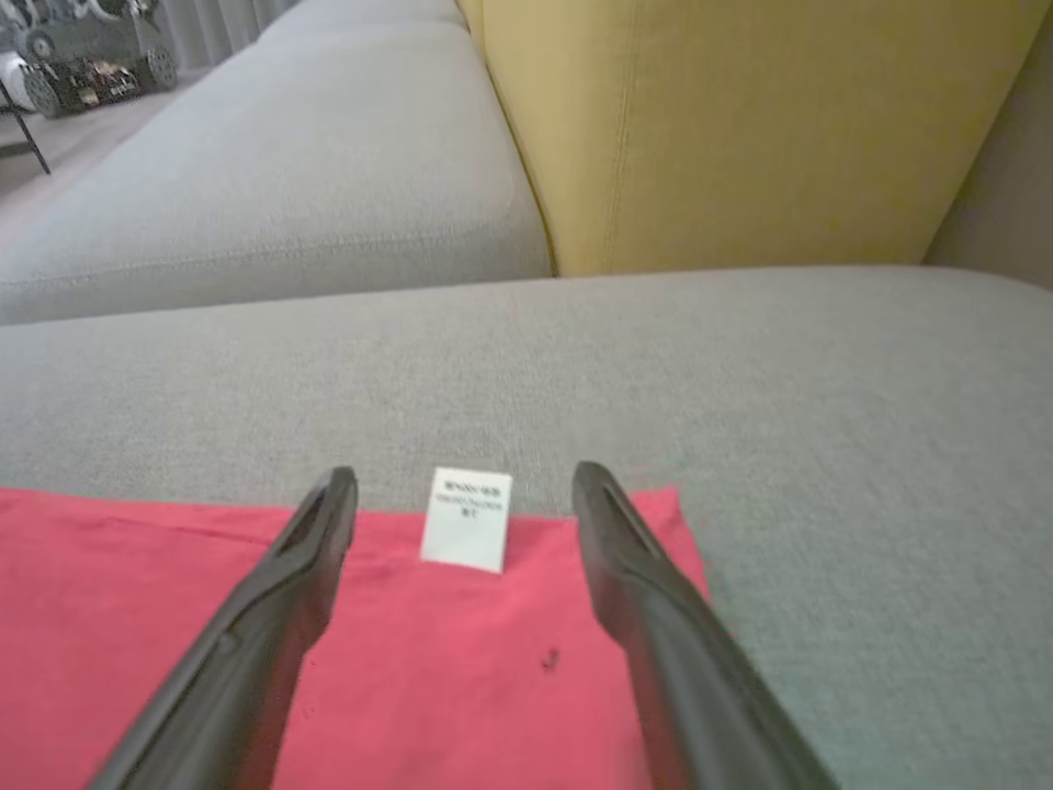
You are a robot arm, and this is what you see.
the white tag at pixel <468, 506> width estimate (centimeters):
2.8
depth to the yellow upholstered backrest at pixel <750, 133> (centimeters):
36.8
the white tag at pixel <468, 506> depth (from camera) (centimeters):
18.9
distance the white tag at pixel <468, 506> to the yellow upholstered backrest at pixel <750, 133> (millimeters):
357
